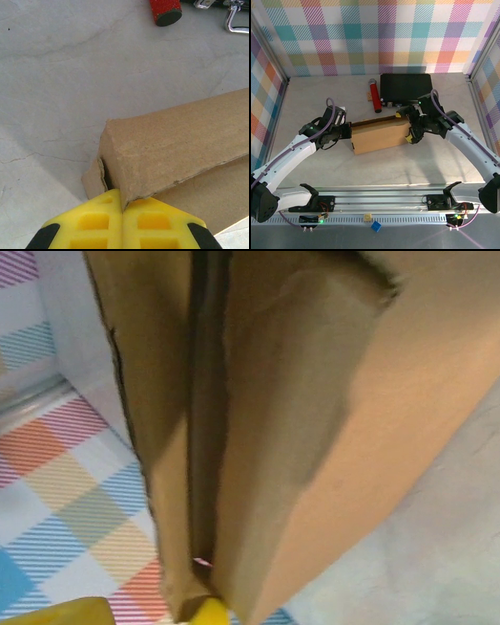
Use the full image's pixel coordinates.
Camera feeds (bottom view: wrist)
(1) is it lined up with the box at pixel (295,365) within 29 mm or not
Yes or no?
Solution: no
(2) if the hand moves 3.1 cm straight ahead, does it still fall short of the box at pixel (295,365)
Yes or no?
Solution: yes
